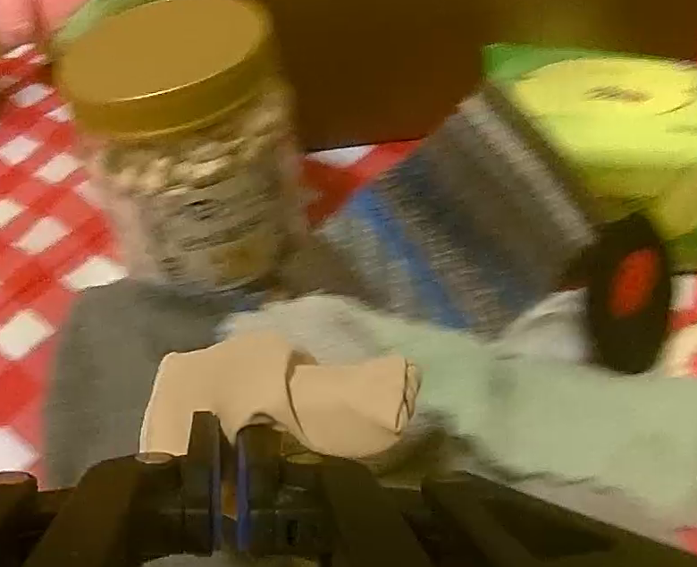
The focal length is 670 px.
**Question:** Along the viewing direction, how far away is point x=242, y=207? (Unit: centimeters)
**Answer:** 28.1 cm, roughly.

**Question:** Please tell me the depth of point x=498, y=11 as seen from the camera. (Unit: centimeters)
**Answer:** About 36.5 cm.

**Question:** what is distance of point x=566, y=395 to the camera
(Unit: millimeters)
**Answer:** Looks like 257 mm.

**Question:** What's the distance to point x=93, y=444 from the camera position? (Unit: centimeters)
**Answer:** It's roughly 25.4 cm from the lens.

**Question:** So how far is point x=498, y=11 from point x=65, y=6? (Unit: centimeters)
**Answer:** Looks like 33.2 cm.

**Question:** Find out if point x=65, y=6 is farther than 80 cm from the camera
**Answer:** No

